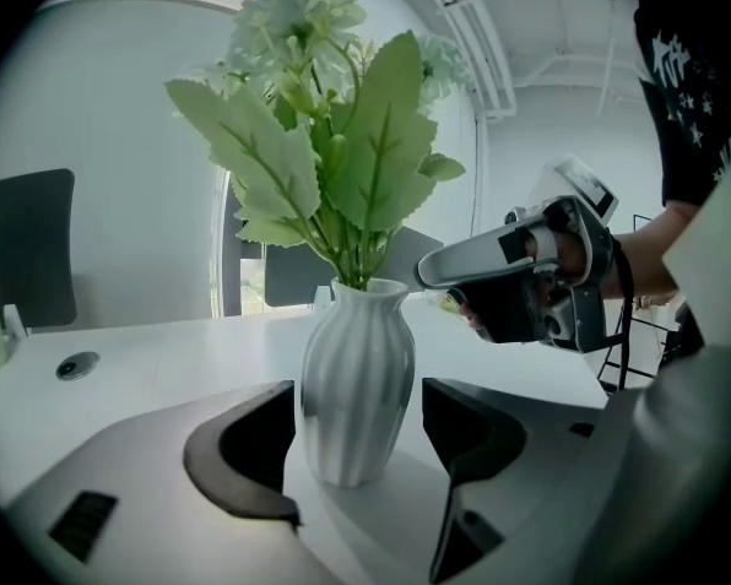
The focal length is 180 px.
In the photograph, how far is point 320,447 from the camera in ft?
0.307

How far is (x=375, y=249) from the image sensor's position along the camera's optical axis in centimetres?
10.0

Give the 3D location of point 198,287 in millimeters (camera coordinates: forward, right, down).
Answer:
(364, -415, -13)

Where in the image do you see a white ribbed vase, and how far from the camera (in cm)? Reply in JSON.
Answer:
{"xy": [356, 378], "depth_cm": 8.4}

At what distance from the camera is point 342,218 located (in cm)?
9.3

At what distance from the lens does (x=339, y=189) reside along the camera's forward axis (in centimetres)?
8.4

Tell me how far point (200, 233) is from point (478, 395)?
56.0cm

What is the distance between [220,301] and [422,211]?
0.966 meters

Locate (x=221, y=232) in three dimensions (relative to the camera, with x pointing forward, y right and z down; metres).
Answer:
(0.455, -0.431, -0.182)

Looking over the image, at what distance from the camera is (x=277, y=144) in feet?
0.201

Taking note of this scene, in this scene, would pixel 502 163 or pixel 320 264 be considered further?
pixel 502 163

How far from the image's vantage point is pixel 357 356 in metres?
0.085

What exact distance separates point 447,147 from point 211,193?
4.132 ft

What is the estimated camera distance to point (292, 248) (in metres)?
0.340

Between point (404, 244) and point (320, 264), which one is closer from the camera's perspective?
point (320, 264)

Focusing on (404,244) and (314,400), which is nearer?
(314,400)

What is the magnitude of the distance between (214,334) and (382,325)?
0.285 meters

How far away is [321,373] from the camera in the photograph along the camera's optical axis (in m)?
0.088
